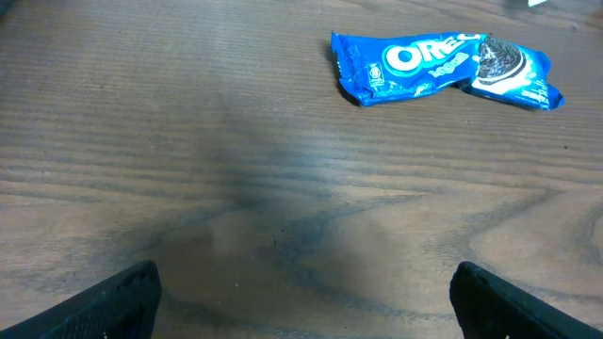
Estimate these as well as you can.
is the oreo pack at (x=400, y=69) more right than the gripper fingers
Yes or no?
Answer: Yes
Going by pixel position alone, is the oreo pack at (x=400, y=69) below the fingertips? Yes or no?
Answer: No
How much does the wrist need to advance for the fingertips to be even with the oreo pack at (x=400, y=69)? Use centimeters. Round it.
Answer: 16
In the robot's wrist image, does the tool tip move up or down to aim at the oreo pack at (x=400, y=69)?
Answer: up
